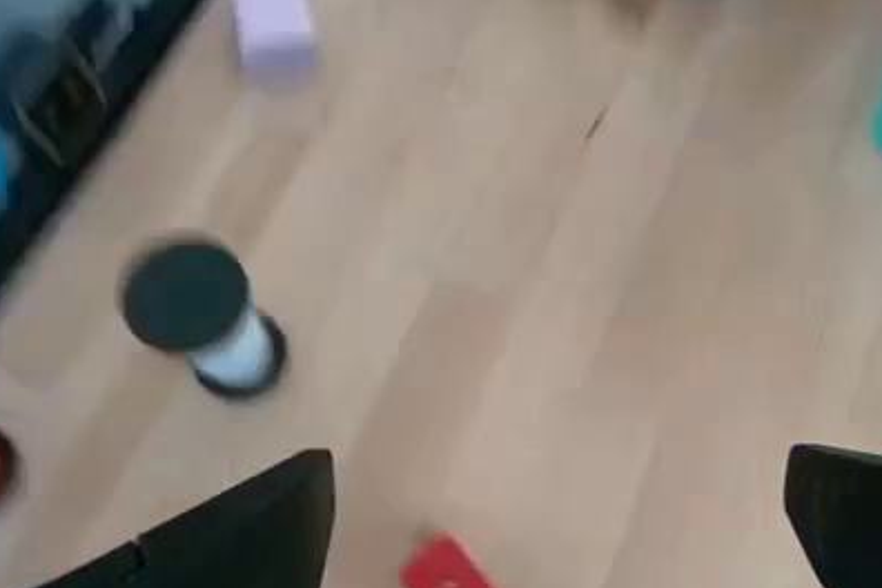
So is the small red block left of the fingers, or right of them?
Left
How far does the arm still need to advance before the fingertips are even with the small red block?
~184 mm
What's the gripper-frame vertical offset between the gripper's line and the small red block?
Down: 163 mm
